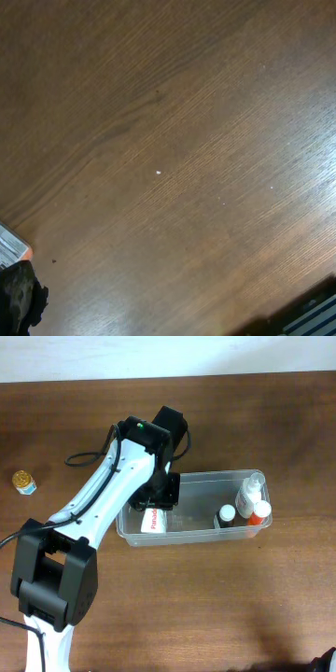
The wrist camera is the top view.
Pixel (195, 166) is how far from the camera? A rough figure will do.

Roughly 14 inches

Between pixel (189, 188) and pixel (112, 150), how far is it? A rough figure will do.

Roughly 4 inches

What depth does the camera see pixel (312, 134) at? A rough figure will do.

Roughly 13 inches

Compute the depth of pixel (189, 188) in camera coordinates. A rough figure will do.

Roughly 14 inches

What's the depth to pixel (112, 182)? A rough figure will do.

Roughly 14 inches

Need depth of pixel (178, 67) from the camera. A rough figure will do.

Roughly 13 inches

From the camera, how far is pixel (320, 48)? A rough figure will do.

Roughly 12 inches

Can you measure pixel (312, 134) to pixel (320, 48)? A rough figure will do.

Roughly 4 inches

